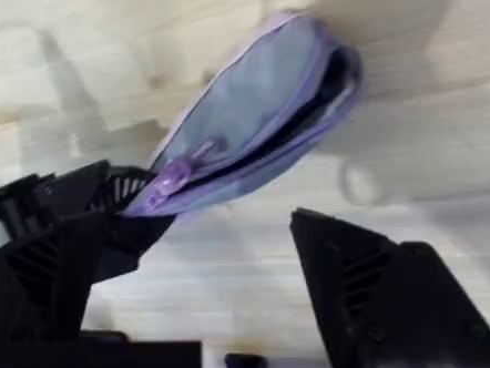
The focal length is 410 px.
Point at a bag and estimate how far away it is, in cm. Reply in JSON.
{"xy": [267, 100], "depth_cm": 24.9}
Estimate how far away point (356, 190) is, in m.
0.34
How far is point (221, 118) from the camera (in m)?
0.29
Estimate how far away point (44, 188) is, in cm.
30.2
